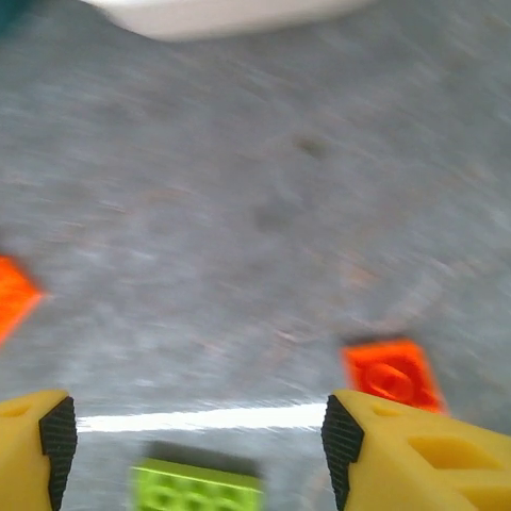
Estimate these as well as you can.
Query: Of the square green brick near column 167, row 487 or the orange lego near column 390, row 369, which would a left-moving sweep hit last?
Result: the square green brick
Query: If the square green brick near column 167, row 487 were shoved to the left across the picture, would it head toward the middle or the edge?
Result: the edge
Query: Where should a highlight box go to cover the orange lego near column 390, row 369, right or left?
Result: right
